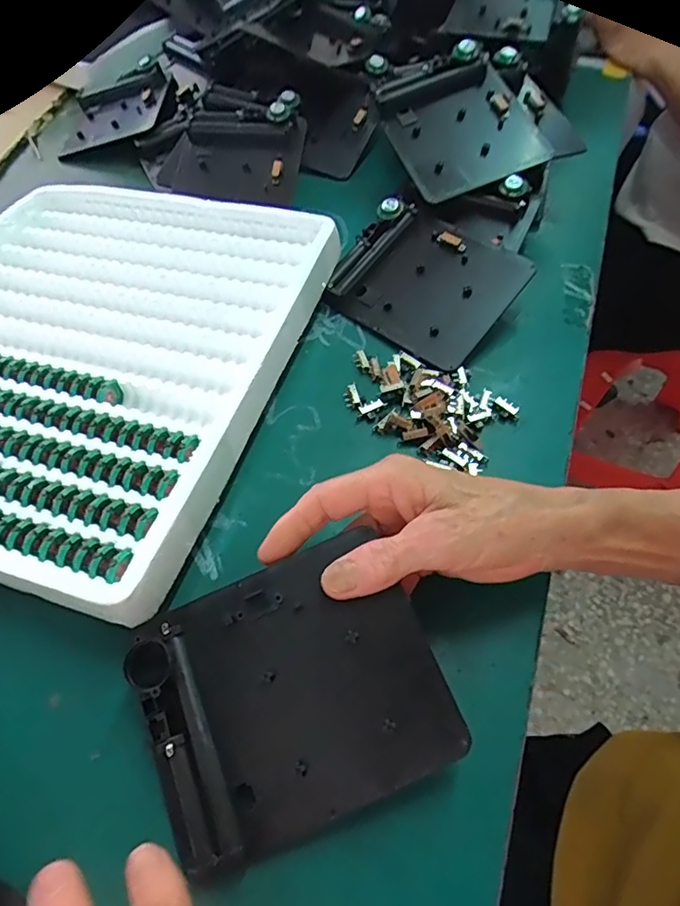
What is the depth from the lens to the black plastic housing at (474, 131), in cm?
43.9
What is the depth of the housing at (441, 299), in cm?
40.6
